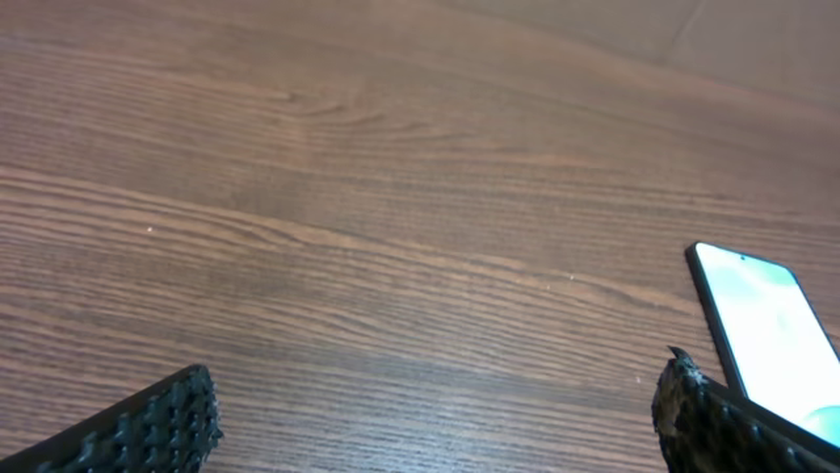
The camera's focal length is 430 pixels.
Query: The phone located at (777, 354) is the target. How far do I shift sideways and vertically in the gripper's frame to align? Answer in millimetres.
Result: Right 206 mm; down 94 mm
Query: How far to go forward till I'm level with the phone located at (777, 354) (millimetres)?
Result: Around 119 mm
